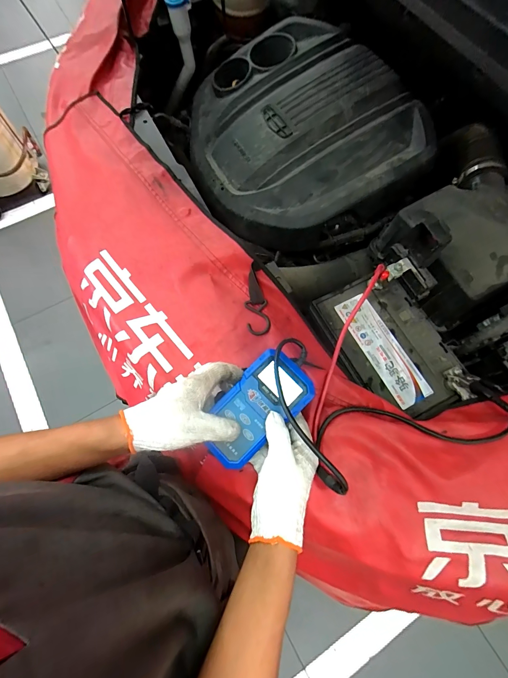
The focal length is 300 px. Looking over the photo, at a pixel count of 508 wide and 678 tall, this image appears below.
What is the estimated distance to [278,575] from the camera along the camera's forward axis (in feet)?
0.904

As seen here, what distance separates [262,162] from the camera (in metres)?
0.697

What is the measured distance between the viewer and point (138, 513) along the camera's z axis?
323mm

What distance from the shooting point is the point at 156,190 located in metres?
0.528

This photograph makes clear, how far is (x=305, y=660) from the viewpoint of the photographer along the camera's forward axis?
1.063 meters

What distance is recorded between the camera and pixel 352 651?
1.074 meters

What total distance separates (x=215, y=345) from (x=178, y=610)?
0.955 feet

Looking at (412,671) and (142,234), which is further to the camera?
(412,671)

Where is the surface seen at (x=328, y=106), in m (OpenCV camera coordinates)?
(0.172, -0.537, 0.697)

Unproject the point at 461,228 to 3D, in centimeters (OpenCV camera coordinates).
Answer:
(36.8, -19.6, 53.6)

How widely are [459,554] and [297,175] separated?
705 mm

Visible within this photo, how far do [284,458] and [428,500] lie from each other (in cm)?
19.0

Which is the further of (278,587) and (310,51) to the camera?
(310,51)

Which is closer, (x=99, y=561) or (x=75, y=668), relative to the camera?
(x=75, y=668)

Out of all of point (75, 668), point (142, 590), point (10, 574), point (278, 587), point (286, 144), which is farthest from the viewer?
point (286, 144)

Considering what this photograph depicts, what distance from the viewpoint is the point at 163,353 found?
45.5cm

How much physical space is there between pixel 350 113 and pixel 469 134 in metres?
0.269

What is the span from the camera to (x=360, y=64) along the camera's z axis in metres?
0.712

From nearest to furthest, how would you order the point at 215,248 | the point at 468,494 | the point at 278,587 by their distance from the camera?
1. the point at 278,587
2. the point at 468,494
3. the point at 215,248

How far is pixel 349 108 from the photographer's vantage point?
2.245 ft

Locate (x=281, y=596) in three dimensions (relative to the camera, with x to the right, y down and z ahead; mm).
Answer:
(24, 230, 269)

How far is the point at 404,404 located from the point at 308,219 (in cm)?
40.6

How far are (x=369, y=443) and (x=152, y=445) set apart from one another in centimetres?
25.9
